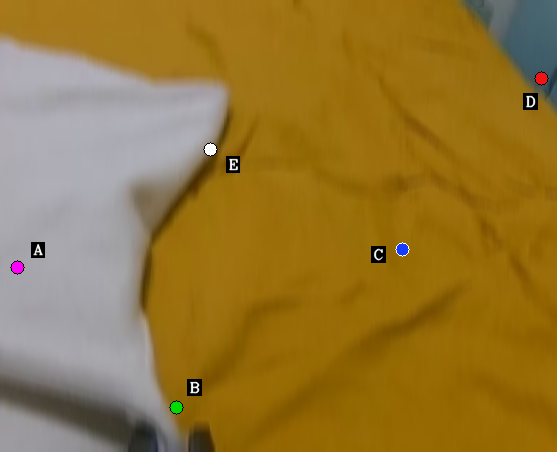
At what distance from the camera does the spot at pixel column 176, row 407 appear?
Somewhere near 15.1 centimetres.
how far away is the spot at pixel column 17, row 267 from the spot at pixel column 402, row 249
Best guess: 17.1 centimetres.
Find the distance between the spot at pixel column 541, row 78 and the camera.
170.9 centimetres, roughly.
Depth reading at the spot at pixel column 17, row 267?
15.0 centimetres, roughly.
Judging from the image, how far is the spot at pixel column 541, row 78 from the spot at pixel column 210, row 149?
I'd say 184.0 centimetres.
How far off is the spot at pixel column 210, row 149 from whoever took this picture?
Somewhere near 25.9 centimetres.
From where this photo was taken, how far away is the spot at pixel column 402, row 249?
Looks like 24.7 centimetres.
